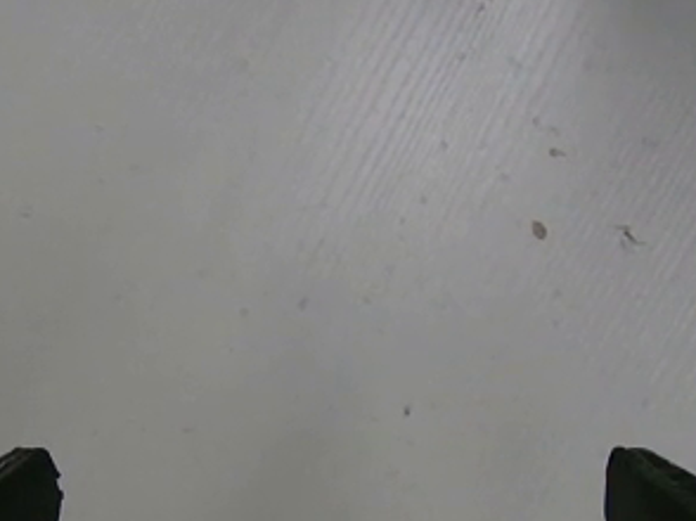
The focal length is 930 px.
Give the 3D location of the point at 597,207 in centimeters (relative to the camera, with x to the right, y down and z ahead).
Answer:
(7.8, -1.6, 29.2)

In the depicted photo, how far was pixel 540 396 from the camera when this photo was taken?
28.9 cm

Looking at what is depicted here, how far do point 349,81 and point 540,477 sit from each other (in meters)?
0.14

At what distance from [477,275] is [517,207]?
2.5 cm

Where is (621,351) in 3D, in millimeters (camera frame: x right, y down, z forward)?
(85, 29, 286)

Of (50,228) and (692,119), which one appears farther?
(50,228)

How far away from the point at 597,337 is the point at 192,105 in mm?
153

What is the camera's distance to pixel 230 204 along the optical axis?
1.025 ft

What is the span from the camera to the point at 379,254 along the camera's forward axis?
30.2 centimetres

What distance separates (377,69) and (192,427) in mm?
132

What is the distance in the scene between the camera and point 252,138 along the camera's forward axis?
0.31 metres

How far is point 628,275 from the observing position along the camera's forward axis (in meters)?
0.29

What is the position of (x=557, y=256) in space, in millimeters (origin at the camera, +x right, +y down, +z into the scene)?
(66, -1, 292)

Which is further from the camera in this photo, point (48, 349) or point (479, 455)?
point (48, 349)

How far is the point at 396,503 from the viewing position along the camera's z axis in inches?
11.53

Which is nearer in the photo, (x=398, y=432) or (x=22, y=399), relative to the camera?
(x=398, y=432)

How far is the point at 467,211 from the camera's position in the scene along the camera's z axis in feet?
0.98

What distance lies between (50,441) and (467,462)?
0.14 m

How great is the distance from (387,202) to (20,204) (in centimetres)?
12.8

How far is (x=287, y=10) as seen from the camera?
31.6 centimetres

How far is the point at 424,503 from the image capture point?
0.956 feet
